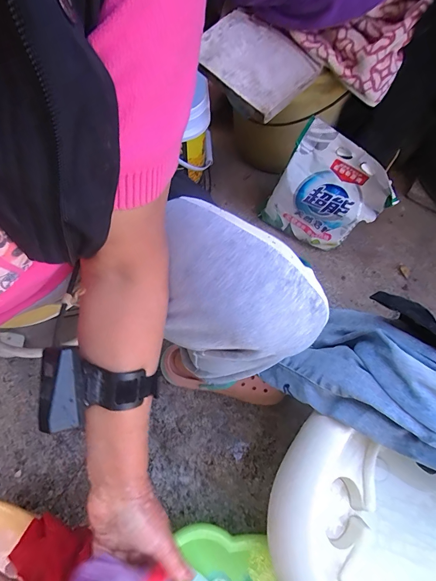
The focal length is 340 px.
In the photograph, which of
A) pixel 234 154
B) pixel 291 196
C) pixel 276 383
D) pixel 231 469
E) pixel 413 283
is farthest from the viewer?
pixel 234 154

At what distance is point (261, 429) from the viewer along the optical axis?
669 millimetres

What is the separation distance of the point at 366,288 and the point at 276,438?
0.399 meters

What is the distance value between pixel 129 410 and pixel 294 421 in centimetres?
45.5

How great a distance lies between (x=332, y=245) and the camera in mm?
802

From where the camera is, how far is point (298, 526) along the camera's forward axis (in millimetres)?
424

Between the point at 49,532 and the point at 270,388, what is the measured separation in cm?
39.5

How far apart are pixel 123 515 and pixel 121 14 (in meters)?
0.373

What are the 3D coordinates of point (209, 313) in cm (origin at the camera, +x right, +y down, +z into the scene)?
(-0.8, 2.1, 29.8)

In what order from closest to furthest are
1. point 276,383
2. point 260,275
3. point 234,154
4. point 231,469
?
point 260,275, point 276,383, point 231,469, point 234,154

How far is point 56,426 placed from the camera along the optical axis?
0.275m

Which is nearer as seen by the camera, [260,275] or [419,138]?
[260,275]

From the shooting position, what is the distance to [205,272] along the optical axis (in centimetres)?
29.6

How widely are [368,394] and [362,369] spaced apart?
1.33 inches

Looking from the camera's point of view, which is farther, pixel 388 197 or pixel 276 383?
pixel 388 197

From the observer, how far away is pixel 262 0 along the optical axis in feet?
1.854

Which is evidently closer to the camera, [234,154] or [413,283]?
[413,283]

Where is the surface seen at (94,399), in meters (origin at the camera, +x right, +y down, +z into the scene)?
(-0.111, 0.098, 0.303)

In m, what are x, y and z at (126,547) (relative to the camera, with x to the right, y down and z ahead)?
(-0.095, 0.265, 0.346)

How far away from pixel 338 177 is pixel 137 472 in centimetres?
62.2

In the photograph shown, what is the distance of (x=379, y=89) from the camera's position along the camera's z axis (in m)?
0.573

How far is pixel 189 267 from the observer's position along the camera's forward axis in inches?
12.08

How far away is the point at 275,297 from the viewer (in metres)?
0.271
